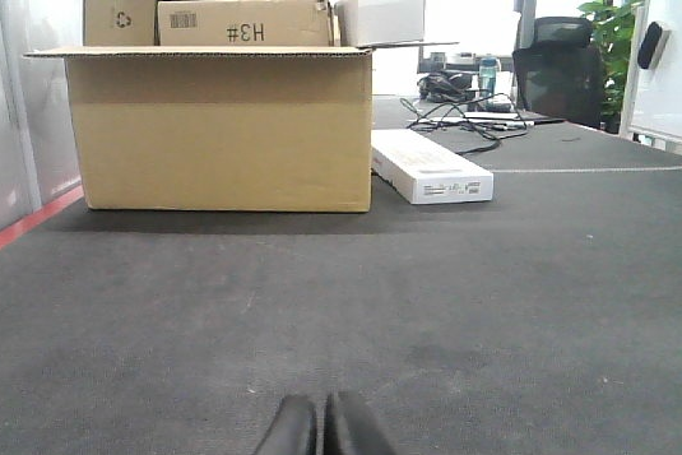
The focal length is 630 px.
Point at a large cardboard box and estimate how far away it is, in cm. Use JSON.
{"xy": [221, 125], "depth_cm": 92.4}
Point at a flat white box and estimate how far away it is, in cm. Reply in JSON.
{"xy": [430, 167], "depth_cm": 108.8}
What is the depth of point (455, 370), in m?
0.508
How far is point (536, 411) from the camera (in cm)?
45.1
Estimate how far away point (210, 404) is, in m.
0.461
